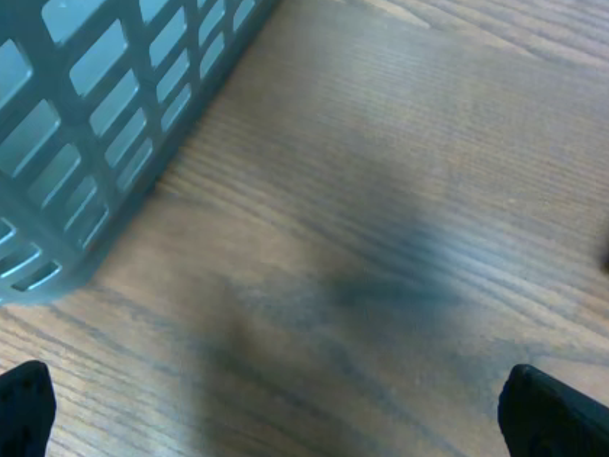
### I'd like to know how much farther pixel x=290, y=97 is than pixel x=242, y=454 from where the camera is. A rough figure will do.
8 cm

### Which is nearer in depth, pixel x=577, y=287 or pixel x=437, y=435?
pixel x=437, y=435

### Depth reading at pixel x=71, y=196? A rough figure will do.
17 cm

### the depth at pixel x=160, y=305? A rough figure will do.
23 cm

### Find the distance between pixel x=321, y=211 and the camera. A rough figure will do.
25 cm

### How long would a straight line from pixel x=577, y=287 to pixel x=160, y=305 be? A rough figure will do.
21 cm

